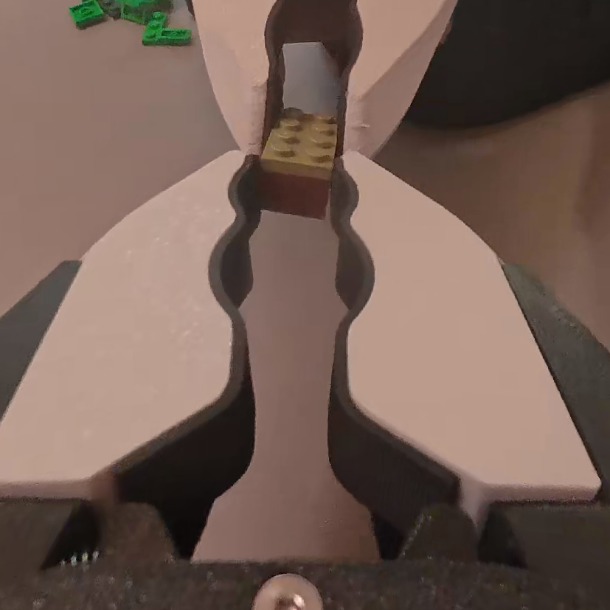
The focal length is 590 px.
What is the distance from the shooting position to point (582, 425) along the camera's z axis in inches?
2.89

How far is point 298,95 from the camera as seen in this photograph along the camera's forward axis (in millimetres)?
266

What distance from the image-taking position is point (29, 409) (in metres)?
0.073

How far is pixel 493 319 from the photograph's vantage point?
8.6cm

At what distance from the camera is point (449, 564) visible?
0.058m

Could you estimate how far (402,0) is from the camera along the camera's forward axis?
0.137m

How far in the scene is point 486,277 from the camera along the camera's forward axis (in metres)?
0.092

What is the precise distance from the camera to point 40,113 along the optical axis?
0.268 m
